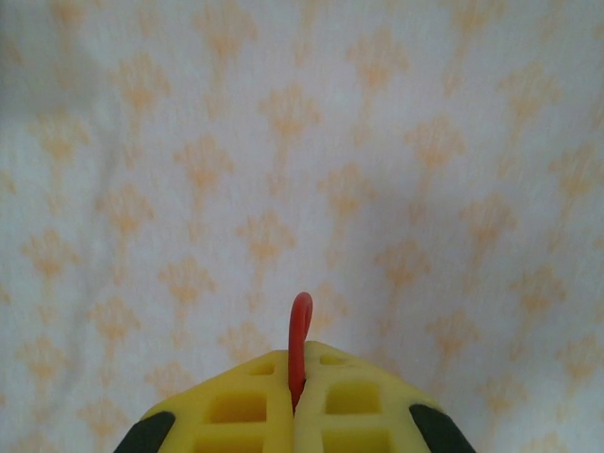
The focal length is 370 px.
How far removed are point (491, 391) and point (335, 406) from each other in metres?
0.41

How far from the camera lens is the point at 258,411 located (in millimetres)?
74

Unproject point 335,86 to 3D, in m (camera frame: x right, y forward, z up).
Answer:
(0.035, 0.344, 0.131)

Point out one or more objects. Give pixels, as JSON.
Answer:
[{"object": "single red cable", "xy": [300, 326]}]

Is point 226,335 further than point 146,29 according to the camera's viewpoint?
Yes

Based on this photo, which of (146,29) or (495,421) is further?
(495,421)

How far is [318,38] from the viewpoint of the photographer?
1.102 ft

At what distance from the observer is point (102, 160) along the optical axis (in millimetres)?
361

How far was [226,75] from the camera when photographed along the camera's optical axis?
344 mm

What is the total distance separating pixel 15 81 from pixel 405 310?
441mm

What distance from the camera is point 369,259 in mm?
376

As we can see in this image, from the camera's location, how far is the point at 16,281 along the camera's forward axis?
38.7 cm

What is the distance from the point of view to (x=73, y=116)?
0.35 metres

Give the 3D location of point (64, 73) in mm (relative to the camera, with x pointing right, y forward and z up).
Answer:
(-218, 344, 144)

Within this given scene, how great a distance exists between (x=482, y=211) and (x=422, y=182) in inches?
2.67

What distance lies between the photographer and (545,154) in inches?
13.87

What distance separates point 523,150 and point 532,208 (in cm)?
5.8
